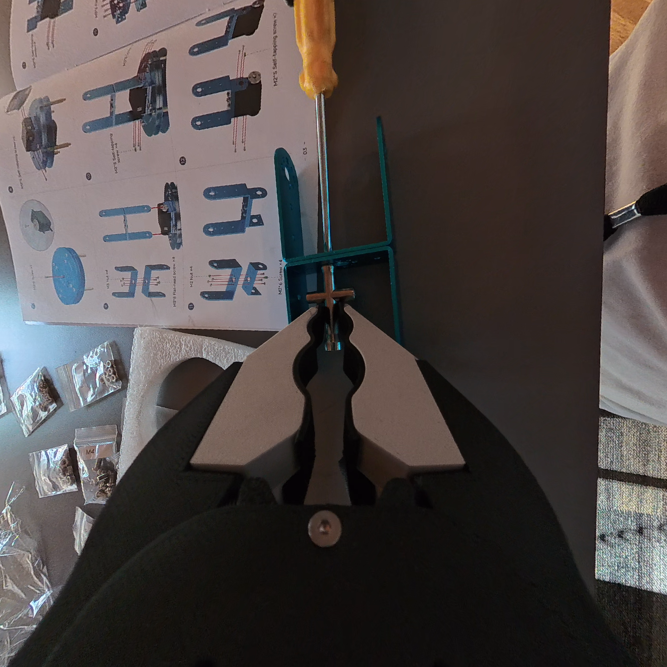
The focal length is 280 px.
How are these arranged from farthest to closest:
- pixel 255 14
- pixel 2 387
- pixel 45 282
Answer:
pixel 2 387 > pixel 45 282 > pixel 255 14

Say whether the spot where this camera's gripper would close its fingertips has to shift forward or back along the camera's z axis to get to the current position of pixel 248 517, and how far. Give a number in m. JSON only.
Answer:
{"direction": "back", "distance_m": 0.101}

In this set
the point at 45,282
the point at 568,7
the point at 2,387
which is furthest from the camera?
the point at 2,387

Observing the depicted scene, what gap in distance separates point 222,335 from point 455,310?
14.5 cm

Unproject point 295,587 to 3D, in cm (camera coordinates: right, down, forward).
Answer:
(-0.6, 3.9, 4.3)

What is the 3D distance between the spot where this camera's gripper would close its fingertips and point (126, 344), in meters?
0.174

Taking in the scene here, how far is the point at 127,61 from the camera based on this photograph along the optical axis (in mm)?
192

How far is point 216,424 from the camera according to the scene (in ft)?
0.242

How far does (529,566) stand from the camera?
4.9 centimetres

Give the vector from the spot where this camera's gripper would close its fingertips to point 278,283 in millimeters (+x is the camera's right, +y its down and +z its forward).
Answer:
(-34, -17, 21)

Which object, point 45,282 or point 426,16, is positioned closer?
point 426,16

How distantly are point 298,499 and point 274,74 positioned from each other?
0.253m

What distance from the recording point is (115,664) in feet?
0.122

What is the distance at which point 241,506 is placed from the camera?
0.176 feet

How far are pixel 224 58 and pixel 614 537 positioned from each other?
1.672 m

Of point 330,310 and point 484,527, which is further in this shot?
point 330,310

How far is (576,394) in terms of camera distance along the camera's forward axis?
0.129m

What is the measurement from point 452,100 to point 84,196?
261 mm

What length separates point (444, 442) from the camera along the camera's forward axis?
0.226 ft

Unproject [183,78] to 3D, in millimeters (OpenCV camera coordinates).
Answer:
(-95, -162, 178)

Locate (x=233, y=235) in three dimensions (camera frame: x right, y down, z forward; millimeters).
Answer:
(-65, -64, 182)

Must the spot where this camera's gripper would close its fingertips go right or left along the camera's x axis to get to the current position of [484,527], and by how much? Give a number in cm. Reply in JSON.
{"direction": "right", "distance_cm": 2.9}

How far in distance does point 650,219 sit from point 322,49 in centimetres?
18.4

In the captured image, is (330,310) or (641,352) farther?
(641,352)

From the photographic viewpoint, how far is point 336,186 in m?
0.161

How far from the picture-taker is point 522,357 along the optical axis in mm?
135

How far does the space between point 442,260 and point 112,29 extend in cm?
29.6
